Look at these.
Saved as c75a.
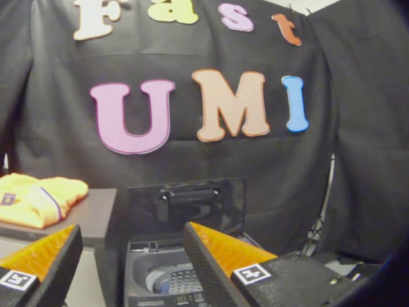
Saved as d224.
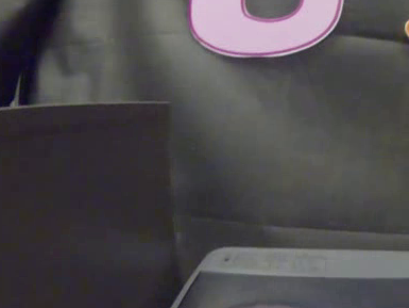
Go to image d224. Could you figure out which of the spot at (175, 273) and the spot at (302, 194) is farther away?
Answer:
The spot at (302, 194)
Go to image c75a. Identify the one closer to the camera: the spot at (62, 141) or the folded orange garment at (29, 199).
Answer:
The folded orange garment at (29, 199)
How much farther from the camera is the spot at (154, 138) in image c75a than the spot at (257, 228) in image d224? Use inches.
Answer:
6.6 inches
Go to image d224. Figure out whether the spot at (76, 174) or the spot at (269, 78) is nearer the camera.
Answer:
The spot at (76, 174)
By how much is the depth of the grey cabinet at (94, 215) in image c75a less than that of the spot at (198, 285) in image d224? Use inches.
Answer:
2.3 inches
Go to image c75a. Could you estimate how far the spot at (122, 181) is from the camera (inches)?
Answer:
29.1 inches
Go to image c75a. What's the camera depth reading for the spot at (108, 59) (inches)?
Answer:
26.3 inches
